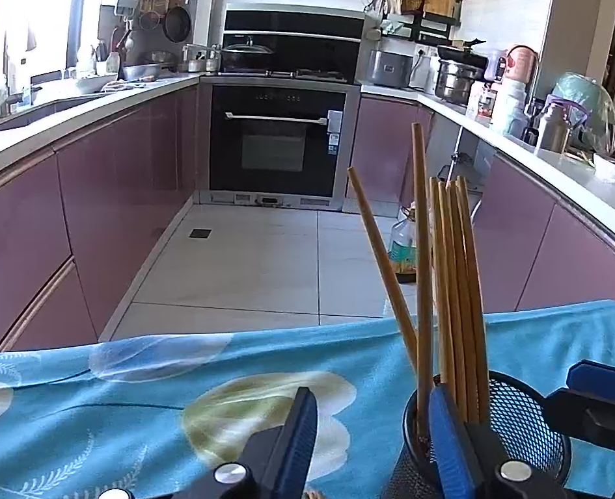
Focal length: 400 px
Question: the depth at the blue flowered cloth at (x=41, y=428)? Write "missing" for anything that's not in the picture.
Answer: 0.8 feet

